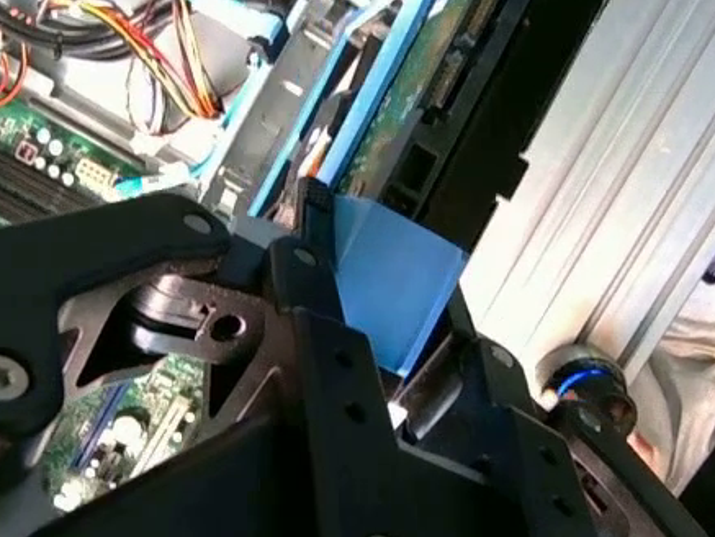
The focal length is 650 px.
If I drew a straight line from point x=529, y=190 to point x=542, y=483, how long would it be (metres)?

0.392 metres

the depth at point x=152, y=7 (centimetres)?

34.0 centimetres

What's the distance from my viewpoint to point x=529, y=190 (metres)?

0.461 metres

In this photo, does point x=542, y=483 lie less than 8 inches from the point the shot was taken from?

yes

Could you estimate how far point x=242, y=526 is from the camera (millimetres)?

67 millimetres

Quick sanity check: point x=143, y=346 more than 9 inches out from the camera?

no

